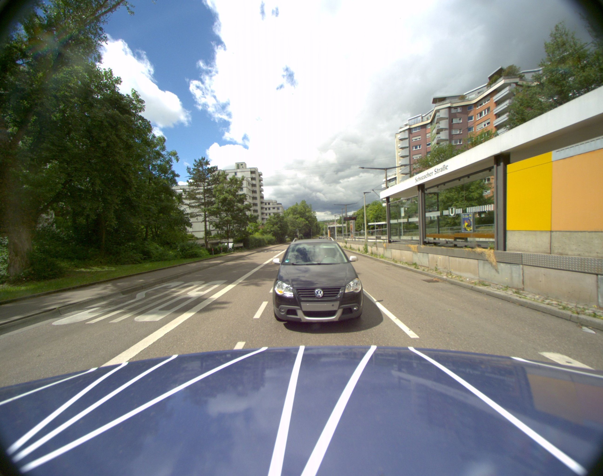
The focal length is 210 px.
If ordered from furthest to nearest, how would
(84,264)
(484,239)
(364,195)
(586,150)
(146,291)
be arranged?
(364,195), (84,264), (146,291), (484,239), (586,150)

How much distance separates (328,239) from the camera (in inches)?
1941

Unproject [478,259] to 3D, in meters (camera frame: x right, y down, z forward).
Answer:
(4.92, 0.53, 5.92)

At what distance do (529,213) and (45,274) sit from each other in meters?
15.3

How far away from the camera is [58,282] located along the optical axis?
8.35 metres

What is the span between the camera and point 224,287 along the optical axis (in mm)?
7541

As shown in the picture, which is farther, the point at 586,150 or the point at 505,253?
the point at 505,253

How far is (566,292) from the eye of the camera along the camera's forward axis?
12.9ft

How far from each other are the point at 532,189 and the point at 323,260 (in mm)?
4645

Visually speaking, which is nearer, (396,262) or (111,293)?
(111,293)

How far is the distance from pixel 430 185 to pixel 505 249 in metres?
3.87

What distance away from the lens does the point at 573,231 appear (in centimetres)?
382

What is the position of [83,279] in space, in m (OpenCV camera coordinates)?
(-8.78, 1.54, 8.48)

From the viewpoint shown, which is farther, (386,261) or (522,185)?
(386,261)

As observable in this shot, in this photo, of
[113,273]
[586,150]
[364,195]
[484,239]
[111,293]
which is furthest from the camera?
[364,195]

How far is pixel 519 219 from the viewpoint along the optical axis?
4779 mm

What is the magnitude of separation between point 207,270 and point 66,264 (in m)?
7.37

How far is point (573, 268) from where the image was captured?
3809 mm

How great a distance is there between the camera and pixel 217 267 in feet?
43.0

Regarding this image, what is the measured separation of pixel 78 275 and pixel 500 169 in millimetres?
16908

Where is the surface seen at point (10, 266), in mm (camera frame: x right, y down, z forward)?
(-10693, 957, 7752)

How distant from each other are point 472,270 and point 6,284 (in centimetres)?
1553

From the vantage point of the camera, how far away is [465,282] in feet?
21.0
